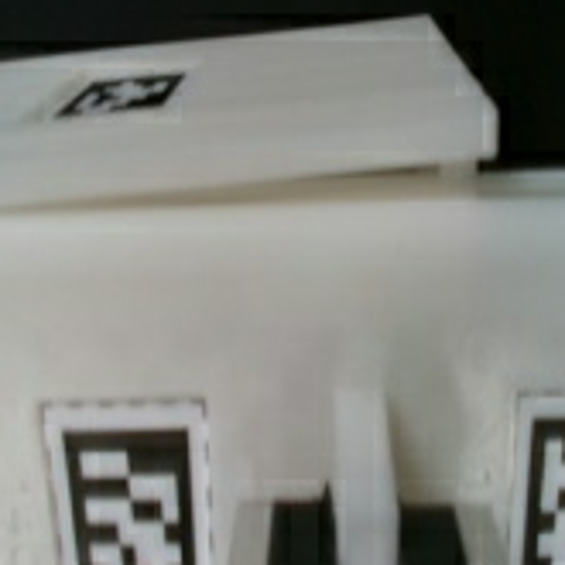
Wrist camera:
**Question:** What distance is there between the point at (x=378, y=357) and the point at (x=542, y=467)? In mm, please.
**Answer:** approx 37 mm

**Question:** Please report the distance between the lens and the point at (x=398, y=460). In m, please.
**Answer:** 0.108 m.

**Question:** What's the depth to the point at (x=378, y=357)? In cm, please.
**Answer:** 10.3 cm.

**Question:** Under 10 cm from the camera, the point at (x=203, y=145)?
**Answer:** yes

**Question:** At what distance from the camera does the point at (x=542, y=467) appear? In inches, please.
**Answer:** The point at (x=542, y=467) sits about 4.2 in away.

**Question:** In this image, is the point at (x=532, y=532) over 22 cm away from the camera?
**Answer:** no

